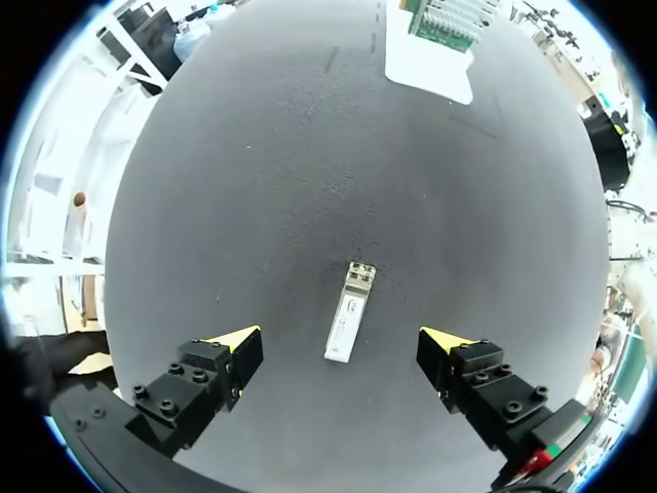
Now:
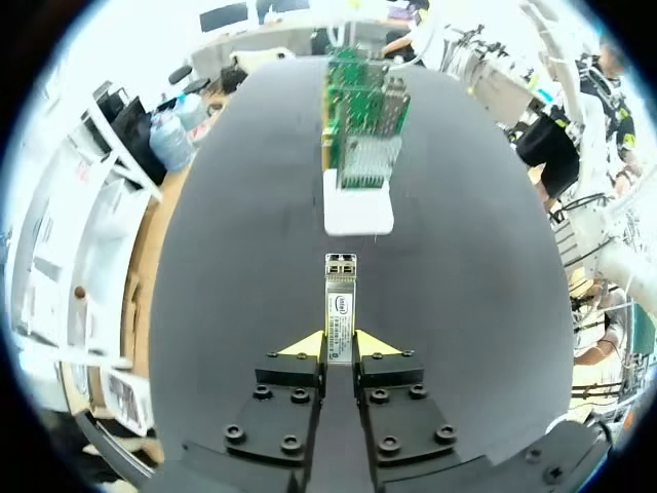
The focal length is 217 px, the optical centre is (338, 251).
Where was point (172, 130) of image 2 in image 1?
[200, 35]
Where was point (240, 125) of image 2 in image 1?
out of view
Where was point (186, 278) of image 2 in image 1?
[176, 120]
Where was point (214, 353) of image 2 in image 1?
[181, 216]
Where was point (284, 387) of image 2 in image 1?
on the gripper
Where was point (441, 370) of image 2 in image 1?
[507, 306]
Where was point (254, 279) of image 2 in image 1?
[269, 111]
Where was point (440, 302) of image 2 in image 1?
[518, 211]
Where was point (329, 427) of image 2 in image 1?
[336, 366]
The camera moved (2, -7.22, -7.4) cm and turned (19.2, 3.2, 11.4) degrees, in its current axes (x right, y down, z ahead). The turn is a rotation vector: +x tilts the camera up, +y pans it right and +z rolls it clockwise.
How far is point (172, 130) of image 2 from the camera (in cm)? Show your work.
In image 1: (200, 35)
Lens distortion: too large to triangulate
Depth by eye ≈ 97.5 cm
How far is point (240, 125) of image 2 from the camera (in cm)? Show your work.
In image 1: out of view, so can't triangulate
Depth by eye ≈ 32.6 cm
